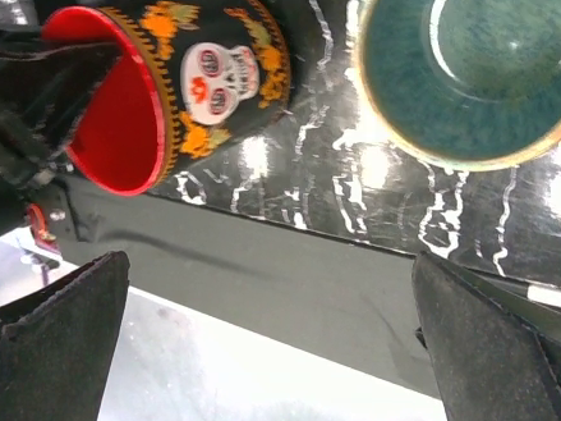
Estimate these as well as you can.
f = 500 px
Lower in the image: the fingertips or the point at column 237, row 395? The point at column 237, row 395 is lower in the image.
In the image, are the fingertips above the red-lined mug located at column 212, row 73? No.
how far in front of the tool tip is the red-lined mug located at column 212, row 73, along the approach Still 13.8 centimeters.
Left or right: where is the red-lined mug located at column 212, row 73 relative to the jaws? Left, no doubt.
